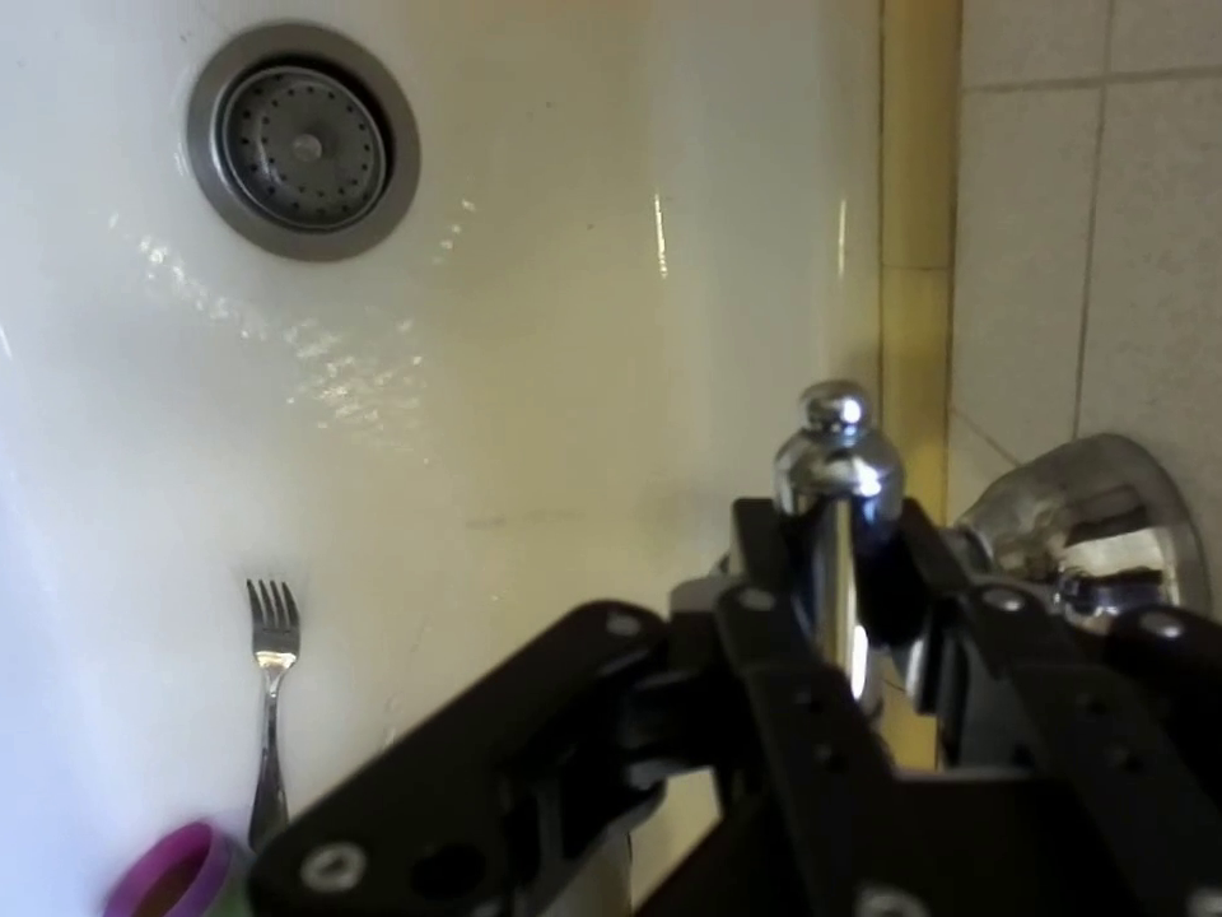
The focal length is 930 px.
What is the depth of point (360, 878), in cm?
8.0
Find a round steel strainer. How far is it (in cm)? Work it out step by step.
Pixel: (299, 131)
Endpoints: (246, 194), (361, 100)
Size in pixels = sqrt((361 - 246)^2 + (194 - 100)^2) = 149 px
Real size ≈ 8.0 cm
Distance from the camera = focal length * real size / size in pixels = 930 * 8.0 / 149 = 49.9 cm
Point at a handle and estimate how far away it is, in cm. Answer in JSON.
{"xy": [271, 787], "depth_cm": 63.3}
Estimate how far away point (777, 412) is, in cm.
56.3
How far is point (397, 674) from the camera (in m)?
0.615
